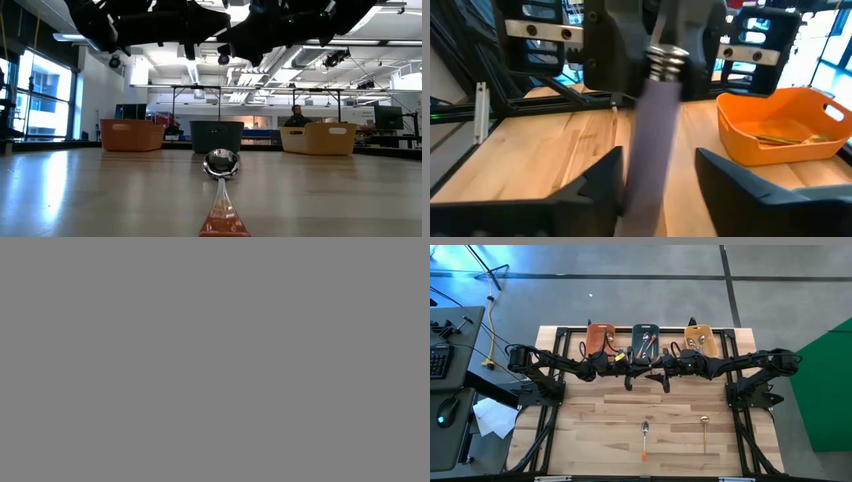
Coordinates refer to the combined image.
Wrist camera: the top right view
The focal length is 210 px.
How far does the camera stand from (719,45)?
0.446ft

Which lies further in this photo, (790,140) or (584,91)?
(584,91)

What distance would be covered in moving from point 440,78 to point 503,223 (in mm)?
3097

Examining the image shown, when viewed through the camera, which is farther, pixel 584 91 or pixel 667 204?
pixel 584 91

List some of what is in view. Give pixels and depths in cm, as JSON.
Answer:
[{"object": "orange tray", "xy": [779, 125], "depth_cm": 45.2}]

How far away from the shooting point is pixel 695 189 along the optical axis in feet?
1.139

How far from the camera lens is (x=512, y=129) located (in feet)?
1.760

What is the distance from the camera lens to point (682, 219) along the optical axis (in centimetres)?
30.8

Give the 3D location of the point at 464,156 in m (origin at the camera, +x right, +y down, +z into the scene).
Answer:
(-0.393, 0.084, 0.459)

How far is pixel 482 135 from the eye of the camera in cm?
50.6

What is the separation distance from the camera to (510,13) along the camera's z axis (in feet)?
0.420

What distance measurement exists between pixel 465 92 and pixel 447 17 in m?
2.688

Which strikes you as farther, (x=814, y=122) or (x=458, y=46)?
(x=458, y=46)

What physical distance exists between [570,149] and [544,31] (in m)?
0.361

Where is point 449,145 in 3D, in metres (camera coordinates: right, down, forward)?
(-0.462, 0.065, 0.498)

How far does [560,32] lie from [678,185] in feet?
0.985

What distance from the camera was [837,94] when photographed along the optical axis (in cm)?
210.0

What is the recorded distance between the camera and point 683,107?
1.826 ft
